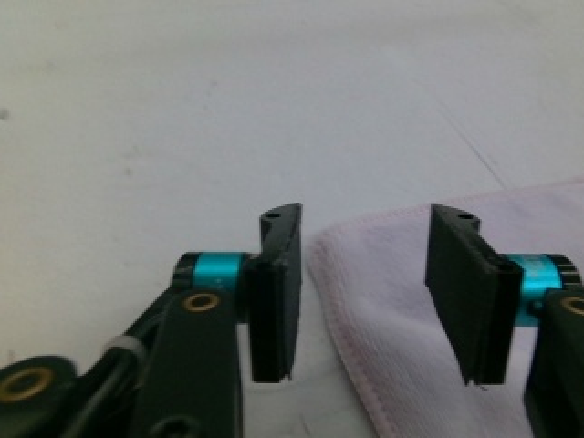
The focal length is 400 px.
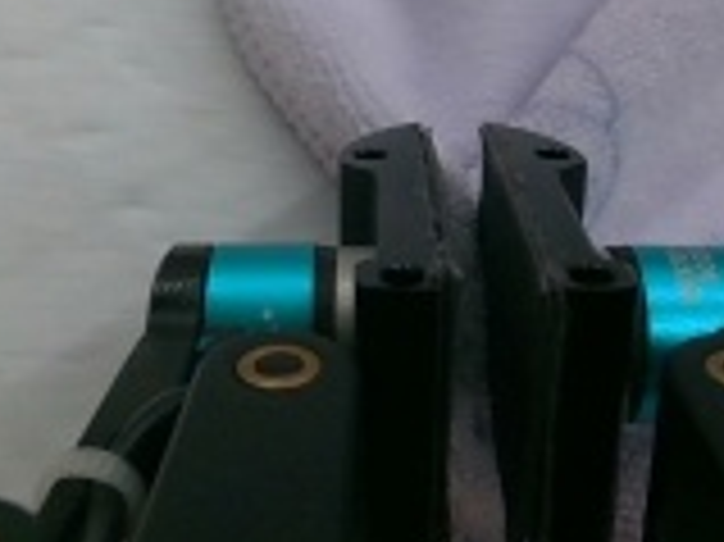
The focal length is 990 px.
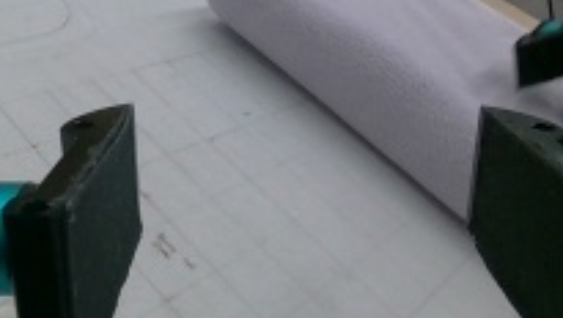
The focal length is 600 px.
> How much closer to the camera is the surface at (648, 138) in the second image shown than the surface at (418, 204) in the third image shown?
13.1 cm
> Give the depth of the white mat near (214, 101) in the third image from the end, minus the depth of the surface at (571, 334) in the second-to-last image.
10.8 cm
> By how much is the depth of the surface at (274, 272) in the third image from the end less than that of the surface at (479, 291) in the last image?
14.6 cm
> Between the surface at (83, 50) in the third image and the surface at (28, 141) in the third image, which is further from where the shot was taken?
the surface at (83, 50) in the third image
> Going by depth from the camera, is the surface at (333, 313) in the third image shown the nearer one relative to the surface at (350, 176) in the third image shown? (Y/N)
Y
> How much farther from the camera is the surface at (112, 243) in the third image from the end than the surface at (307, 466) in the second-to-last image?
7.5 cm
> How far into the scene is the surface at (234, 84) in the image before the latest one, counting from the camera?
11.6 cm
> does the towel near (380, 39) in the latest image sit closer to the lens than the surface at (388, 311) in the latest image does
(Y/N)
N
